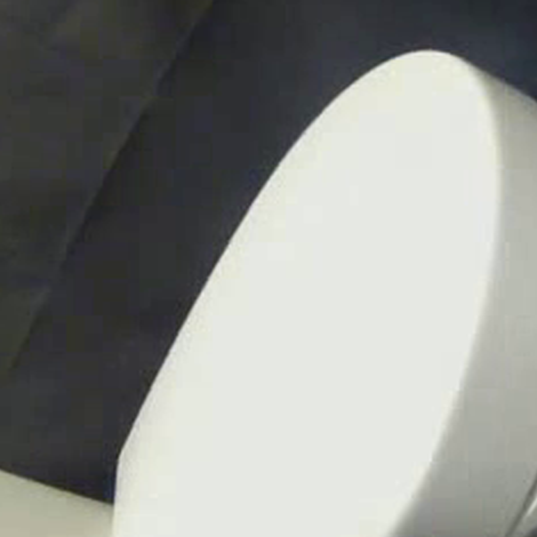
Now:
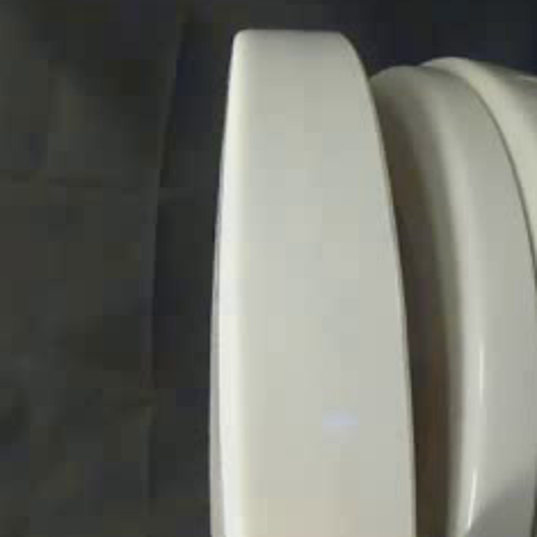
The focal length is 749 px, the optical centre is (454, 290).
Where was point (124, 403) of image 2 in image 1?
[13, 279]
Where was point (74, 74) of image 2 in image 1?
out of view
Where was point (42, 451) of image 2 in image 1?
out of view
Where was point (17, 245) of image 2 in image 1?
out of view
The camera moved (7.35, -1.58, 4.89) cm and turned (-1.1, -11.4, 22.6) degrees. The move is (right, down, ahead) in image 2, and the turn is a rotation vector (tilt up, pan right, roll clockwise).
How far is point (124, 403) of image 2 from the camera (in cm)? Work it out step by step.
In image 1: (13, 279)
Lens distortion: too large to triangulate
Estimated depth ≈ 95.9 cm
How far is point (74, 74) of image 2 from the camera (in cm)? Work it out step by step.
In image 1: out of view, so can't triangulate
Estimated depth ≈ 85.6 cm
